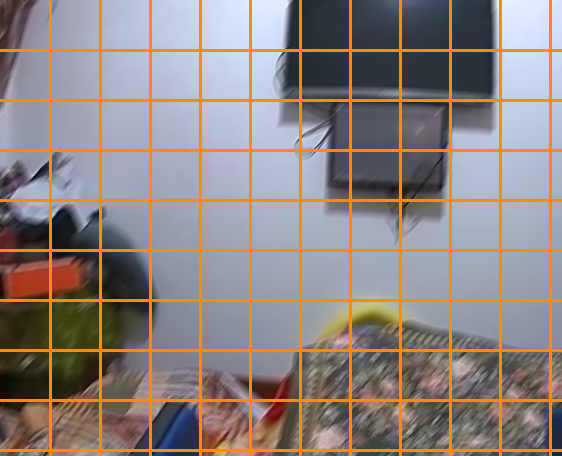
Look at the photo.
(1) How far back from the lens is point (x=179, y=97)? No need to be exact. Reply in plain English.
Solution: Roughly 6 feet.
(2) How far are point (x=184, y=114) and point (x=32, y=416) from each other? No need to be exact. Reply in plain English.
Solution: Just about 4 feet.
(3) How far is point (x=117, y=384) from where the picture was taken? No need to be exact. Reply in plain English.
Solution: It's about 4 feet away.
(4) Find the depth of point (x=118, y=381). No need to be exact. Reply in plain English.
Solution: Looks like 4 feet.
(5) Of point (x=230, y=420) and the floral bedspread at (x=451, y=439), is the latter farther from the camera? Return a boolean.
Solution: False
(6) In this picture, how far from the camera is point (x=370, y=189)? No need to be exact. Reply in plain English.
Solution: Looks like 6 feet.
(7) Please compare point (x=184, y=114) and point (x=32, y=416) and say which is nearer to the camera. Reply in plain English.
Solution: Point (x=32, y=416), I think.
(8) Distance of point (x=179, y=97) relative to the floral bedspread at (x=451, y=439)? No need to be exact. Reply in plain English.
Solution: It comes to 5 feet.
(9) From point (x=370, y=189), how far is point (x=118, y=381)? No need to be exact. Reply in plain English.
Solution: Around 3 feet, point to point.
